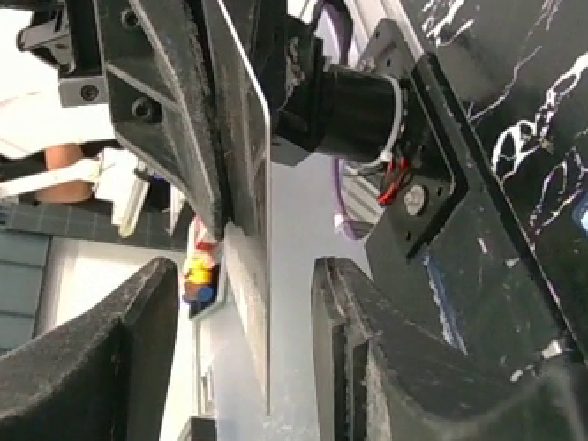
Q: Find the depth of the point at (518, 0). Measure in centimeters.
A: 38.2 cm
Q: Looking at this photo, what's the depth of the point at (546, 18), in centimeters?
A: 35.8 cm
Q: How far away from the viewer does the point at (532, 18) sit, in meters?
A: 0.369 m
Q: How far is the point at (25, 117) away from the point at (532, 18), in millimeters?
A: 328 mm
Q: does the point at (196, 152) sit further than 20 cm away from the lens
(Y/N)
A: N
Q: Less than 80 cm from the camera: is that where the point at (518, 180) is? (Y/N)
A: Y
